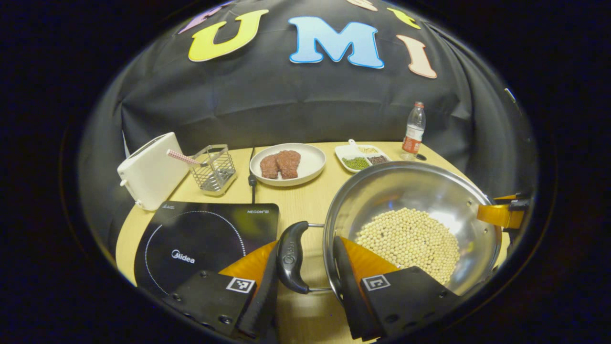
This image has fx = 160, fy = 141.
Q1. Roughly how far is the steel pot seen at 415,186 from the black induction cooktop seen at 205,239 in the actual scene?
[A] 16 centimetres [B] 34 centimetres
A1. B

Q2. What's nearer the camera in this picture, the steel pot seen at 415,186 or the black induction cooktop seen at 205,239?
[A] the steel pot [B] the black induction cooktop
A2. B

Q3. What is the distance between the camera and the point at 227,252?
[A] 7 centimetres [B] 15 centimetres
A3. B

Q4. Tell me the distance from the viewpoint to the point at 295,214.
[A] 16 centimetres [B] 55 centimetres [C] 30 centimetres
A4. C

